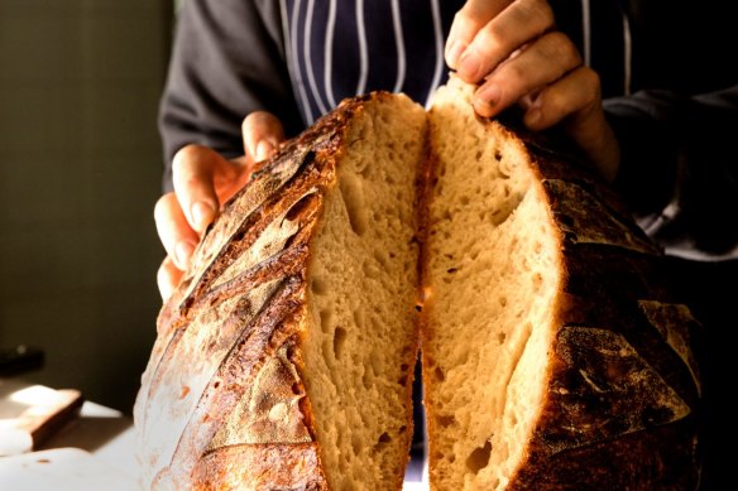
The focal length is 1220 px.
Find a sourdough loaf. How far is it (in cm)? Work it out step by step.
Position in the image: (479, 293)
Opposite edges: (161, 323), (691, 319)
Size in the image = √((691 - 161)² + (323 - 319)²) = 530 px
Actual size ≈ 25.0 cm
Depth = focal length × actual size / size in the image = 1220 × 25.0 / 530 = 57.5 cm
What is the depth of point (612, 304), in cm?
54.9
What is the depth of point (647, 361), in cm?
55.0
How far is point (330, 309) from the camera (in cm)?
56.5
